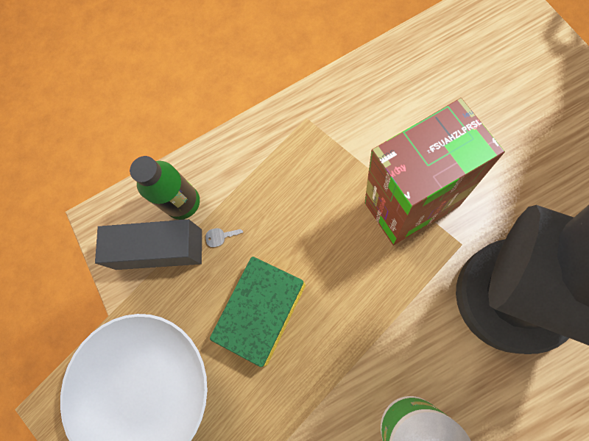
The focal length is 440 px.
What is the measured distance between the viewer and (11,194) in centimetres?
146.4

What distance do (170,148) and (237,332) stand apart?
42.00 inches

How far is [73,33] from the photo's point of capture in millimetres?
1612

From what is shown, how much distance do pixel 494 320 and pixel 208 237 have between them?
344 mm

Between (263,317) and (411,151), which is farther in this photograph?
(263,317)

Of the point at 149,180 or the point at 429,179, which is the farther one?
the point at 149,180

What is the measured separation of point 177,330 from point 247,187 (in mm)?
197

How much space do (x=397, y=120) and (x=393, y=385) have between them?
326mm

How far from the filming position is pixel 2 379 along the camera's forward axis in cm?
130.2

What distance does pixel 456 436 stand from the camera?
1.176 ft

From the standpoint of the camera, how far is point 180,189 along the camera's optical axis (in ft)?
1.686

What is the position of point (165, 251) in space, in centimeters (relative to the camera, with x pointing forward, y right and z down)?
(51.1, -14.9, 3.6)

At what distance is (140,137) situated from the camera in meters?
1.464

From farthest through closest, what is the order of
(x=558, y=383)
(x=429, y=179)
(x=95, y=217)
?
(x=95, y=217)
(x=558, y=383)
(x=429, y=179)

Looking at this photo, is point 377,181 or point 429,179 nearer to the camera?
point 429,179

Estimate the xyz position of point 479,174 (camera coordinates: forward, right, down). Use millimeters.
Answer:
(416, 174, -43)

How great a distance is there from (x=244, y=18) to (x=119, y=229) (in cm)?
124.5

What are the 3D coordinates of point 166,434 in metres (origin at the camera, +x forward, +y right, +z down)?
(0.498, -0.145, 0.241)

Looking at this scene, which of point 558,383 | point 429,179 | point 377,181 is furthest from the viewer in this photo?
point 558,383

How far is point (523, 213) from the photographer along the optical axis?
1.272 ft

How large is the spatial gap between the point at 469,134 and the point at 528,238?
0.105 m

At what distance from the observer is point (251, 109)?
23.86 inches

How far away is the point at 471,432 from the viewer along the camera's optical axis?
1.550 feet
